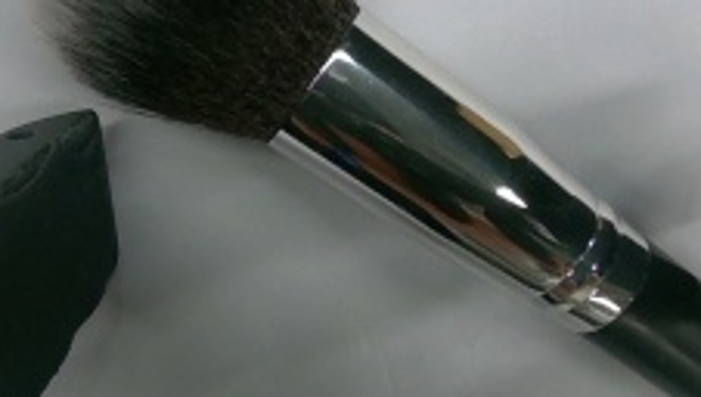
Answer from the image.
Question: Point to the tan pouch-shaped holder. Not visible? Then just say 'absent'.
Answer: absent

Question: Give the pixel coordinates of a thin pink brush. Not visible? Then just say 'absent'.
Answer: absent

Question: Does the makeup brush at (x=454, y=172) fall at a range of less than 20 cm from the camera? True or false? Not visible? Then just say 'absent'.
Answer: True.

